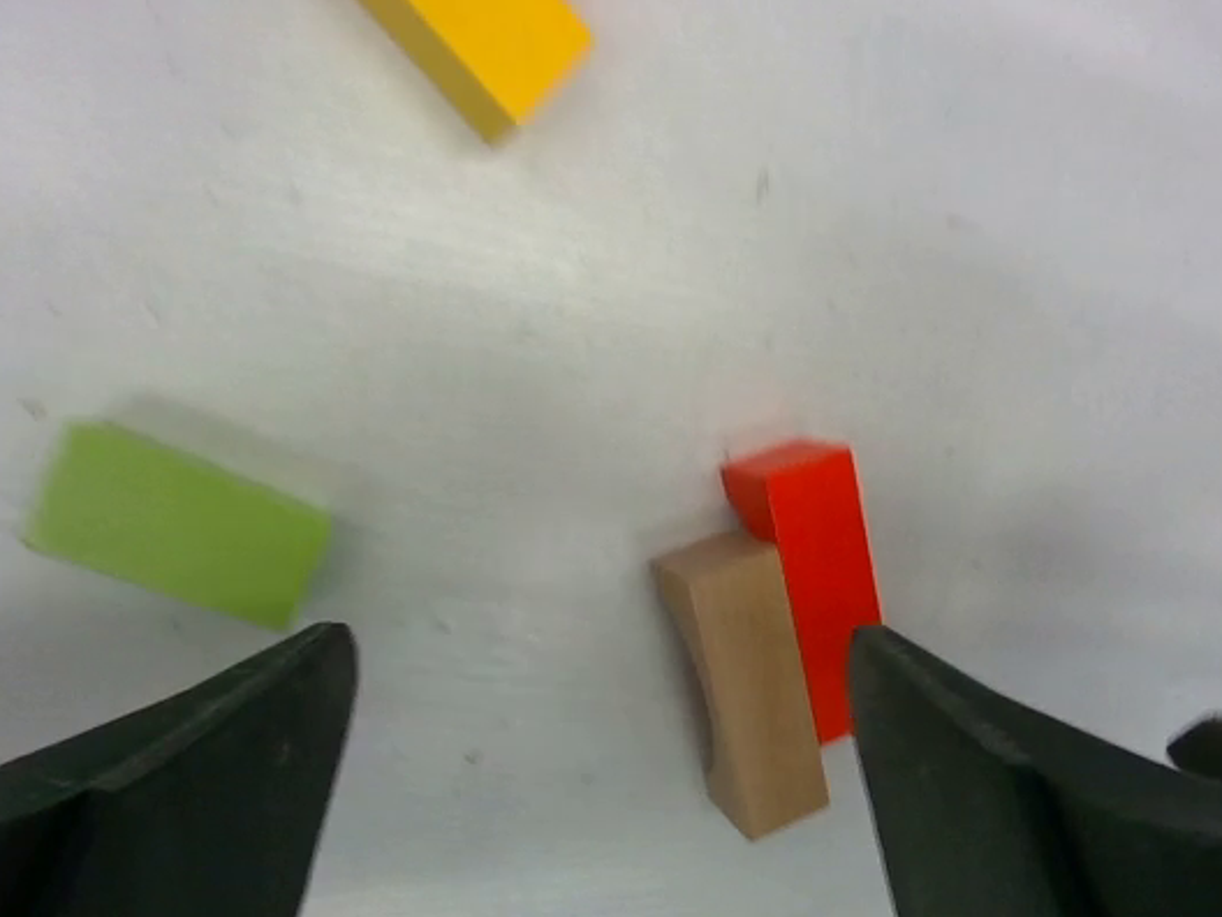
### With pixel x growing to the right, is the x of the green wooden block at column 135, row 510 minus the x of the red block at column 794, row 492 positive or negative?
Negative.

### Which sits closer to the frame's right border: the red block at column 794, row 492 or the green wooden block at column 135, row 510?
The red block.

